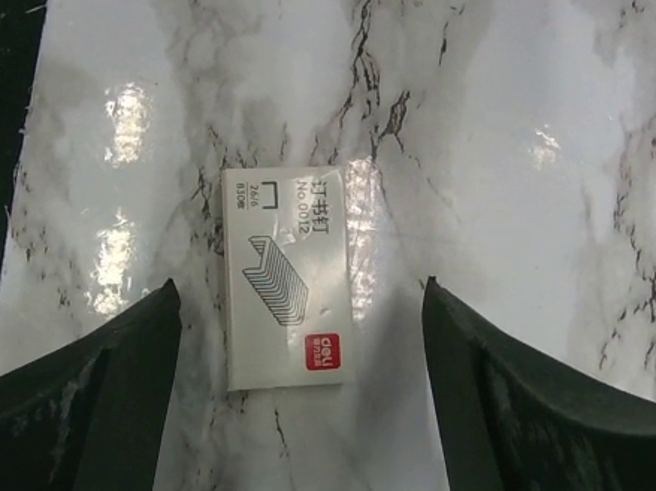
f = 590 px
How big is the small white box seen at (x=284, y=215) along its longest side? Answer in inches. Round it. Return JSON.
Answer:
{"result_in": 2}
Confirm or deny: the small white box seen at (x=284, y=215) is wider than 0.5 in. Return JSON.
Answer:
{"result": true}
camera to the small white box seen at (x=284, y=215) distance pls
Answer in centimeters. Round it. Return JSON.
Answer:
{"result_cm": 15}
